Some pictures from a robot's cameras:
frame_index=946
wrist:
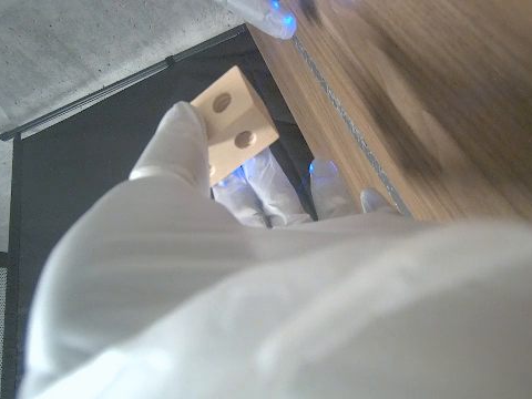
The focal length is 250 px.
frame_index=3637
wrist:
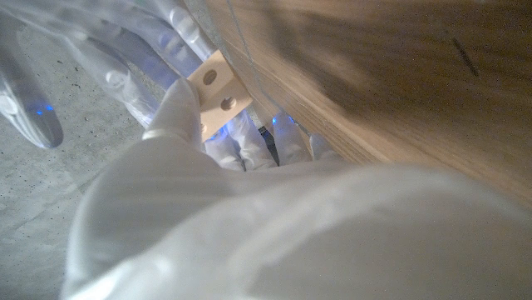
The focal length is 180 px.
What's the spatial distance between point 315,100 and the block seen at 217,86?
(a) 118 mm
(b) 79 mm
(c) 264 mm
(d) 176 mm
(d)
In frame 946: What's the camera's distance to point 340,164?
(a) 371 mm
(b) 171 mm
(a)
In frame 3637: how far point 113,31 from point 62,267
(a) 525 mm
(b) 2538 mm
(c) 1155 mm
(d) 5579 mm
(c)
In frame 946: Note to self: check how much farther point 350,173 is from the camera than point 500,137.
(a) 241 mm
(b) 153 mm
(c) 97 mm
(a)
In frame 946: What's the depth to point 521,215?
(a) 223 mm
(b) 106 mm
(b)
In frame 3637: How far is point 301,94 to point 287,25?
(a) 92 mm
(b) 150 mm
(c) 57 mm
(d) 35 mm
(a)
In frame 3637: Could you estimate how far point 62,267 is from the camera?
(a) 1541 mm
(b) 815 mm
(b)
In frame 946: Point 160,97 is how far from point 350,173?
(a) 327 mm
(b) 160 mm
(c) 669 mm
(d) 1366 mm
(c)
